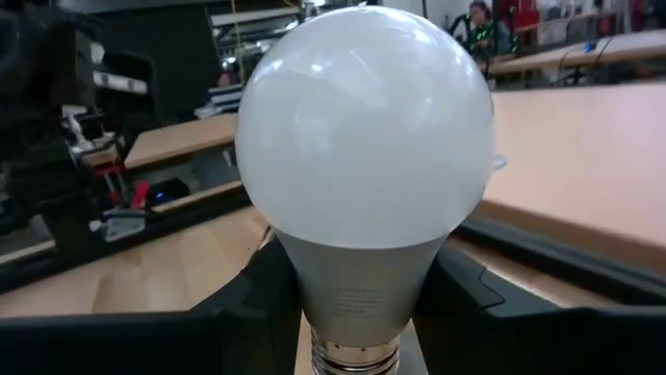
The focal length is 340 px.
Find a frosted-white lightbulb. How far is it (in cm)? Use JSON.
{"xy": [364, 125], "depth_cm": 5.4}
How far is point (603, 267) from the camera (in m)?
0.232
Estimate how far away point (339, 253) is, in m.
0.062
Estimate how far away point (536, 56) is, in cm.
145.6
